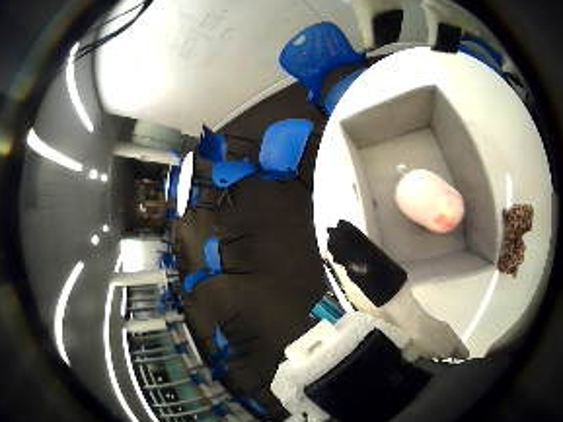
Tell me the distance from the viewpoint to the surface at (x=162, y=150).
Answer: 4.24 m
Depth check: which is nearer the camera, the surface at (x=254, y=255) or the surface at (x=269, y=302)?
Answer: The surface at (x=269, y=302)
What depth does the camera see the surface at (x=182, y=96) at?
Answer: 2.17 m
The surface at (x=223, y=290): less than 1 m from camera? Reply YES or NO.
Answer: NO
